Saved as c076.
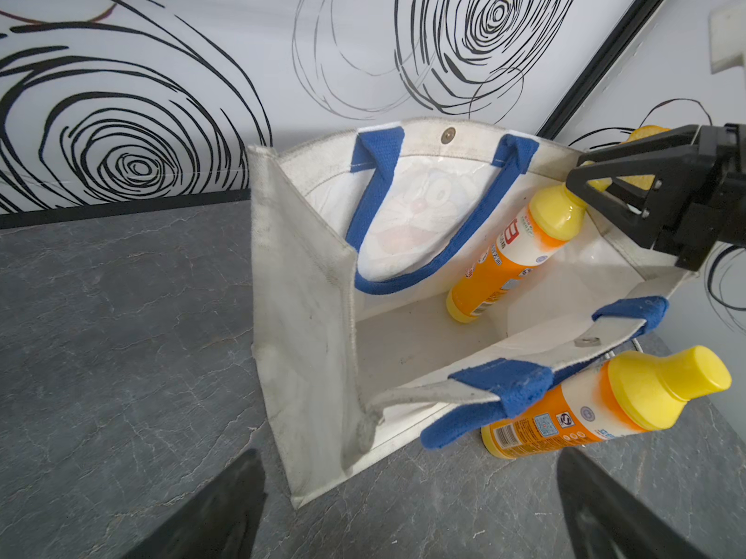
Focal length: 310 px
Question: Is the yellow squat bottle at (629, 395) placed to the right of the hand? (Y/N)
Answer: Y

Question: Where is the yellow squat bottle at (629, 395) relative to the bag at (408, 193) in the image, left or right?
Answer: right

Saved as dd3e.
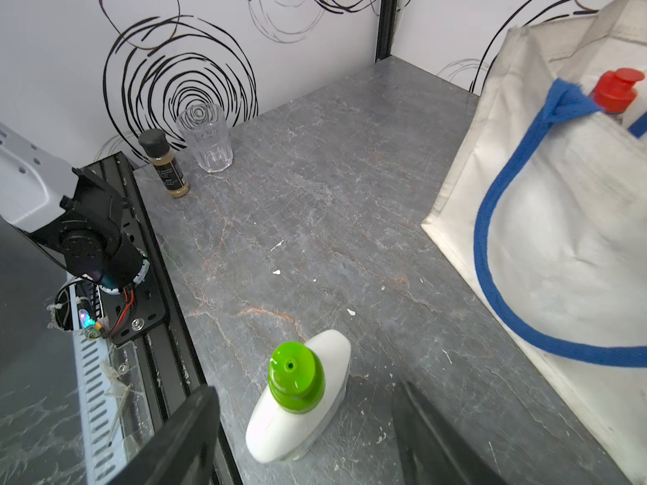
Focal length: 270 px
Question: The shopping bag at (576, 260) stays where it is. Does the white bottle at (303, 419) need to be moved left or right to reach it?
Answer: right

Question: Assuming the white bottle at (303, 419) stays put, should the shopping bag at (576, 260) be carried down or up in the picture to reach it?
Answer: down

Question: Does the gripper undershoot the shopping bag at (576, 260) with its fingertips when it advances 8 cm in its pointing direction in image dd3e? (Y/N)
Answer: Y

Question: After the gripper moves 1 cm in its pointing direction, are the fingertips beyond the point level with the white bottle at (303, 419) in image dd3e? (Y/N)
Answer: N

